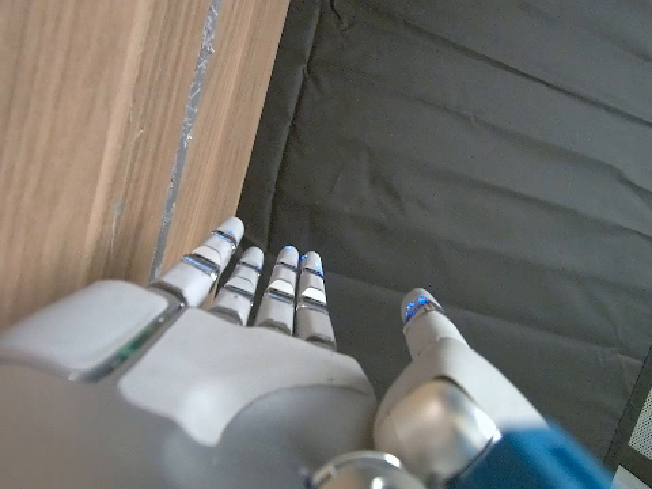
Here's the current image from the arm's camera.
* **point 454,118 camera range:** 510 mm
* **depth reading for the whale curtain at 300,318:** No whale curtain in view
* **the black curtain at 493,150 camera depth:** 519 mm
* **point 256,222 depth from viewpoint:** 495 mm
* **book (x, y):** Book not found
